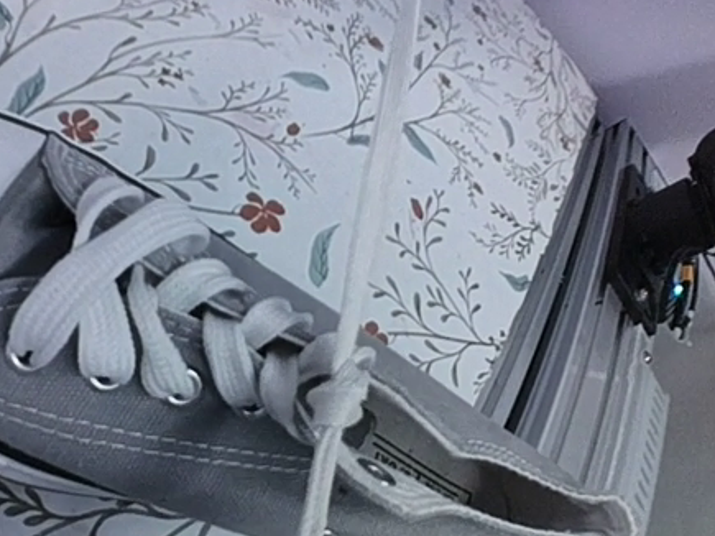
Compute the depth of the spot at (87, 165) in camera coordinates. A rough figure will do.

It's roughly 5 in from the lens.

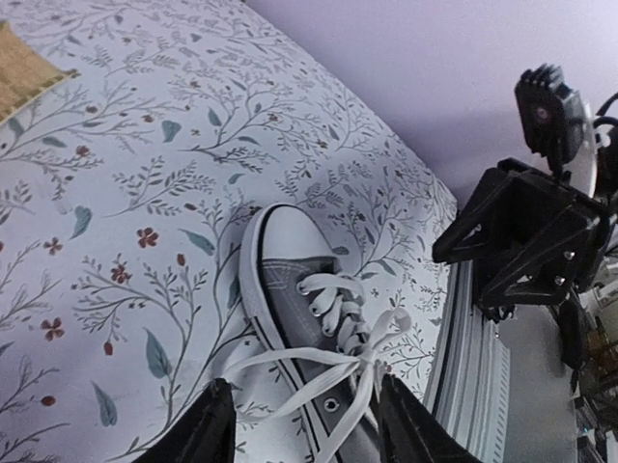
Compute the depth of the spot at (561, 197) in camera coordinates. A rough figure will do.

It's roughly 6 in from the lens.

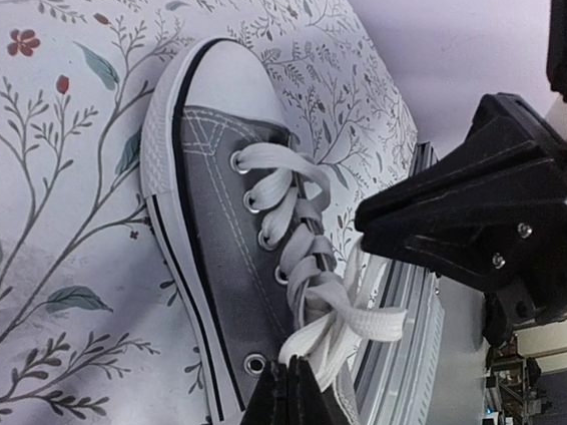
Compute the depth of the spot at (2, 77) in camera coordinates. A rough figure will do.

It's roughly 4 in from the lens.

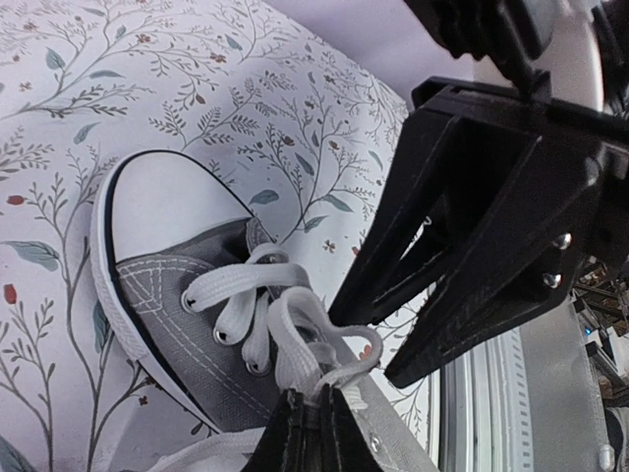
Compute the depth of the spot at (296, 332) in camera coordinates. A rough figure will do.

It's roughly 4 in from the lens.

